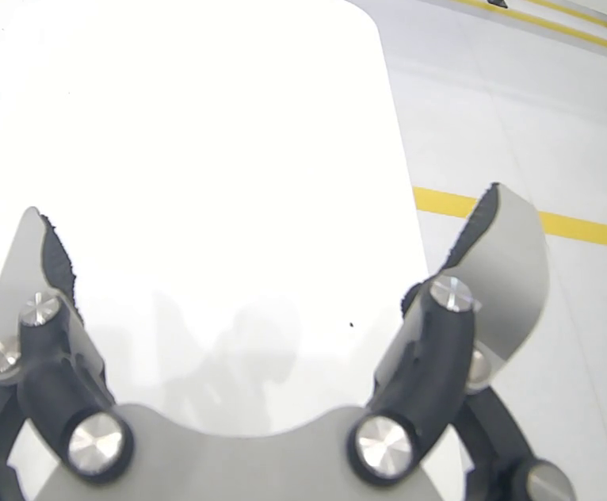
| camera-to-point (591, 28) distance | 104 inches. |
| distance from camera to point (326, 235) | 10 inches. |
| point (302, 163) camera range | 11 inches. |
| point (9, 298) range from camera | 3 inches. |
| point (82, 233) depth estimate | 8 inches. |
| point (249, 78) depth from viewpoint | 12 inches. |
| point (428, 124) observed depth | 67 inches. |
